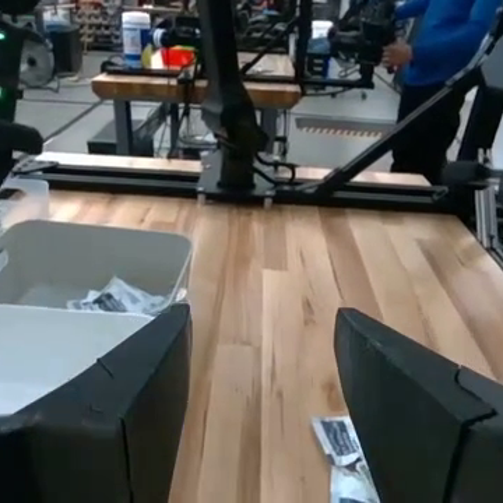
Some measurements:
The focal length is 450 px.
Determine whether the white bin near (50, 260) is positioned to the right of the gripper in the frame. (yes/no)
No
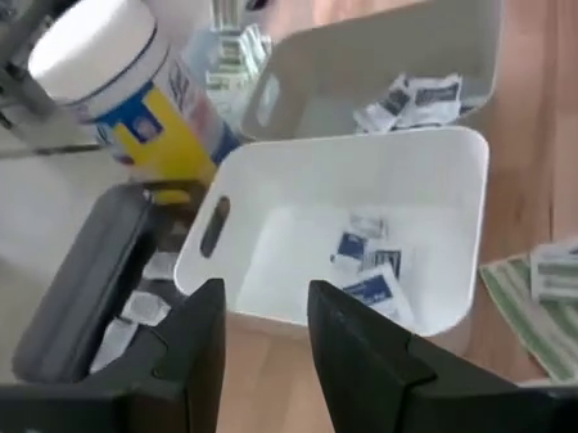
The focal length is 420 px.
Determine whether the green-striped strip near (561, 374) is positioned to the right of the gripper in the frame. (yes/no)
Yes
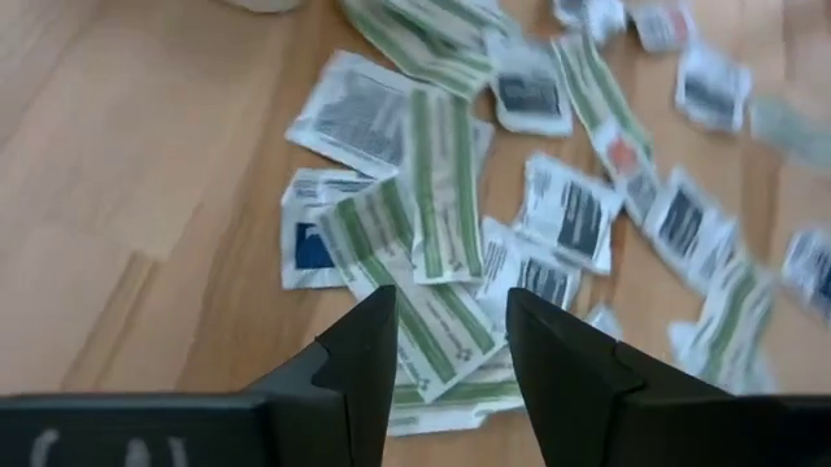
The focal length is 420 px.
Determine whether the small white sachet near (714, 84) is positioned to the right of the gripper in the frame. (yes/no)
Yes
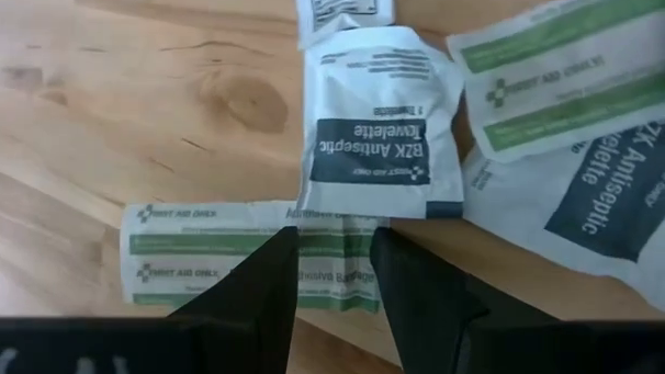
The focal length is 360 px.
Determine whether the packet near (563, 66) is positioned to the right of the gripper in the frame. (yes/no)
Yes
